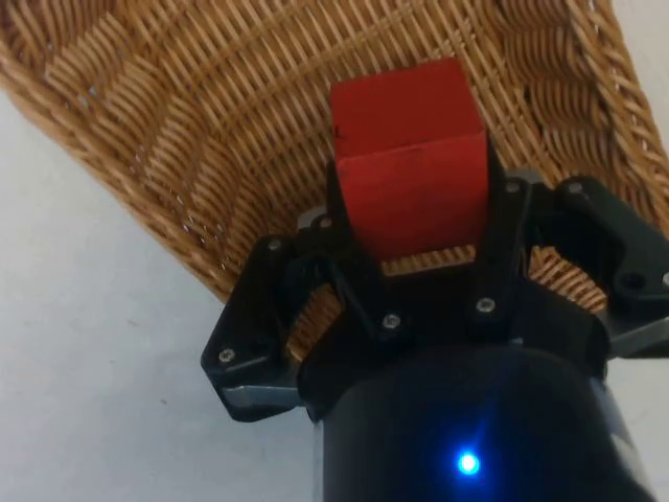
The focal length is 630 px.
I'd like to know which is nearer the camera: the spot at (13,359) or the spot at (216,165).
The spot at (216,165)

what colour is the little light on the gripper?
bright blue

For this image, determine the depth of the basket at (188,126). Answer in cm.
28.4 cm

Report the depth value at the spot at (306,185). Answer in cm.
31.4 cm

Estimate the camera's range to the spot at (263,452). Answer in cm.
45.3 cm

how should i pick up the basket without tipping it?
hold it by the rim on opposite sides and lift it evenly.

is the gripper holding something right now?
yes, it has a block between its fingers.

